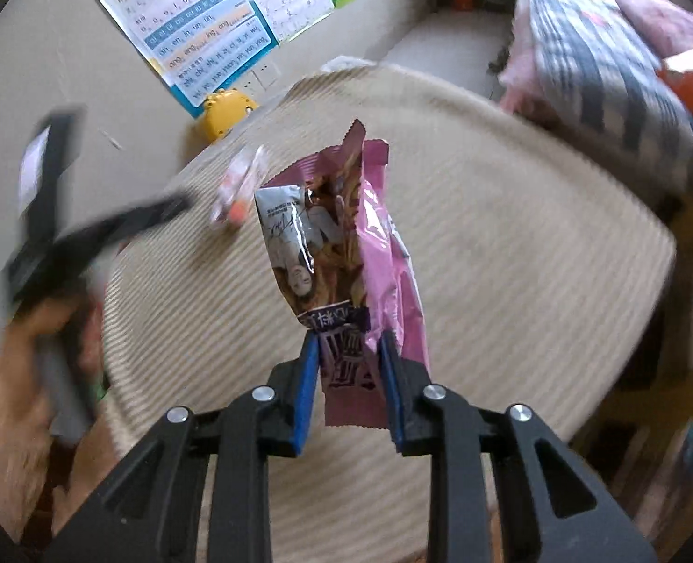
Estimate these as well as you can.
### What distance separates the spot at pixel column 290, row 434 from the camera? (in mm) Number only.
68

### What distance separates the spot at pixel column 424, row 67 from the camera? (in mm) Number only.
1015

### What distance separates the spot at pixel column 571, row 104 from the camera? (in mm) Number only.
180

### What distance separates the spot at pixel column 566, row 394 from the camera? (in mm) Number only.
140

